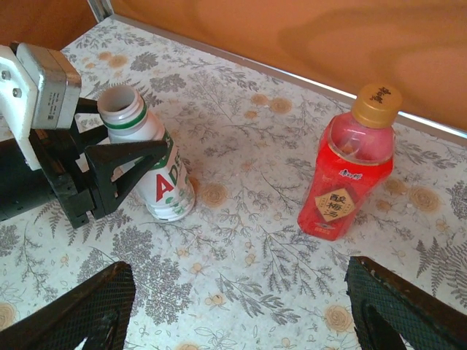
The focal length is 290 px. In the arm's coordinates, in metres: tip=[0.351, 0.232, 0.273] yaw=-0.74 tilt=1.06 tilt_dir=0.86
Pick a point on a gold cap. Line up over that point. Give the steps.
Gold cap: pixel (378, 102)
Going straight down, the gripper lands at: (254, 337)
Offset right in the picture ≈ 0.095 m
Offset up in the picture ≈ 0.123 m
Picture right, in the arm's axes = (cos(yaw), sin(yaw)) = (cos(-0.74), sin(-0.74)) = (0.738, -0.674)
Picture up, in the arm's axes = (-sin(yaw), cos(yaw)) = (0.674, 0.738)
Move = offset right · picture right + offset up · picture up = 0.095 · (0.738, -0.674) + 0.123 · (0.674, 0.738) = (0.153, 0.027) m
Target = tip + move = (0.351, 0.232) + (0.153, 0.027) = (0.504, 0.259) m
Distance to move = √(0.153² + 0.027²) = 0.155 m
Lined up to begin with (within 0.02 m)? 0.155 ≥ 0.02, so no
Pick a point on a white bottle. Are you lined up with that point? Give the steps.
White bottle: pixel (164, 187)
Going straight down, the gripper lands at: (254, 337)
Offset right in the picture ≈ -0.092 m
Offset up in the picture ≈ 0.142 m
Picture right, in the arm's axes = (cos(yaw), sin(yaw)) = (cos(-0.74), sin(-0.74)) = (0.738, -0.674)
Picture up, in the arm's axes = (-sin(yaw), cos(yaw)) = (0.674, 0.738)
Move = offset right · picture right + offset up · picture up = -0.092 · (0.738, -0.674) + 0.142 · (0.674, 0.738) = (0.028, 0.167) m
Target = tip + move = (0.351, 0.232) + (0.028, 0.167) = (0.379, 0.399) m
Distance to move = √(0.028² + 0.167²) = 0.169 m
Lined up (within 0.02 m)? 0.169 ≥ 0.02, so no
